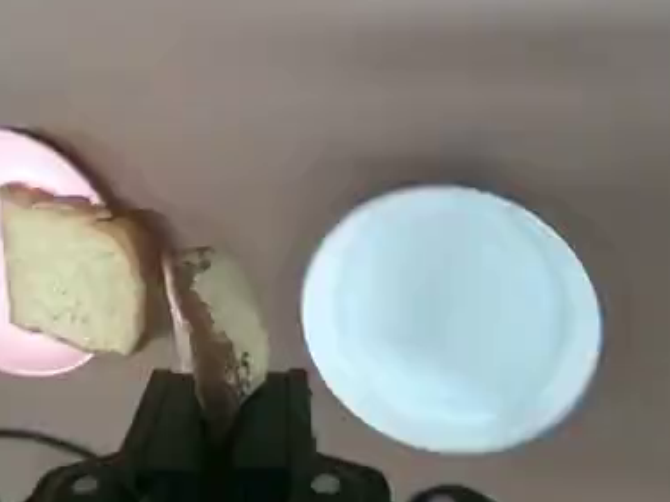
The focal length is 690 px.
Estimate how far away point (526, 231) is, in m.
0.419
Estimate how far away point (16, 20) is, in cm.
49.6
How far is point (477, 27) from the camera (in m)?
0.405
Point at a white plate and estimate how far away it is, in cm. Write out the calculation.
Position in the image: (452, 320)
Edges: (301, 320), (603, 320)
Apparent size = 603 - 301 = 302 px
True size ≈ 18.7 cm
Depth = focal length · true size / apparent size = 690 · 18.7 / 302 = 42.7 cm
